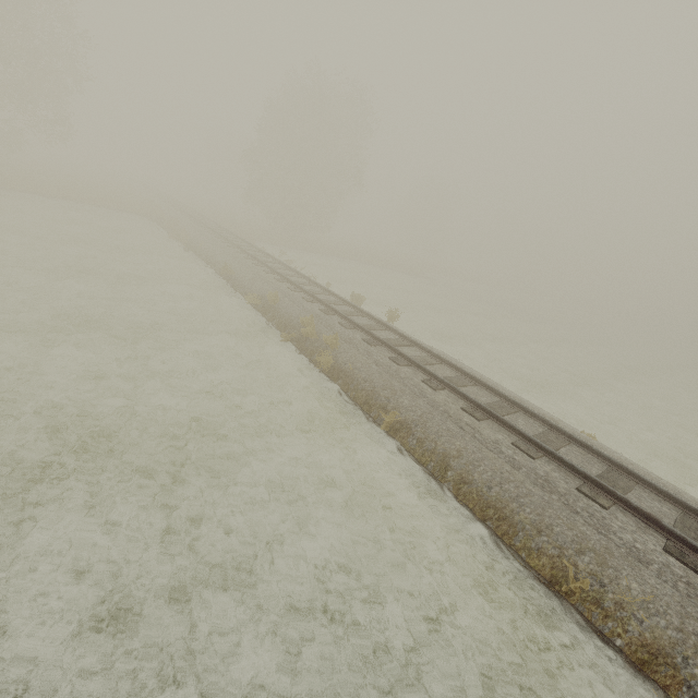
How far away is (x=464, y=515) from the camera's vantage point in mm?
6551

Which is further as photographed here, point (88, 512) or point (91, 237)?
point (91, 237)

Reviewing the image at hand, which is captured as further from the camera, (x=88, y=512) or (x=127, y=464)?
(x=127, y=464)

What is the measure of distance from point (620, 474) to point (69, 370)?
41.6 feet

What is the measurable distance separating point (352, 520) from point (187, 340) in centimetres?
785

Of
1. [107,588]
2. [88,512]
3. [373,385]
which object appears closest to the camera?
[107,588]

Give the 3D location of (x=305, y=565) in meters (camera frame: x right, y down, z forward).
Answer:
(-0.65, 3.27, 5.27)

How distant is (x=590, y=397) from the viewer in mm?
17281

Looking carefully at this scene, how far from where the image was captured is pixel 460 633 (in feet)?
16.3

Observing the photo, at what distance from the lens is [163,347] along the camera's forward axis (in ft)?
33.7

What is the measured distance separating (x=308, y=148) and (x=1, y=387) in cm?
3366

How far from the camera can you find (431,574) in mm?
5707

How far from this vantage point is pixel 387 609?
499 cm

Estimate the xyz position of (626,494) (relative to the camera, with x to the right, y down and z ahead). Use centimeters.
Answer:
(565, 296, 711)

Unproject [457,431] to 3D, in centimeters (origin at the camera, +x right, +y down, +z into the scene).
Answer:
(248, 188, 797)

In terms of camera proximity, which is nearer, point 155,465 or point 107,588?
point 107,588

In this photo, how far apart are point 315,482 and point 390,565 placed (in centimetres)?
202

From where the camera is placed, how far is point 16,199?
71.1 ft

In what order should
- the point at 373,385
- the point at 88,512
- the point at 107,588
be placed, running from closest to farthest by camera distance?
the point at 107,588 < the point at 88,512 < the point at 373,385

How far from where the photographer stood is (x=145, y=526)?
5.16 metres

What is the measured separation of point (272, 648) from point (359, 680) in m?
1.10
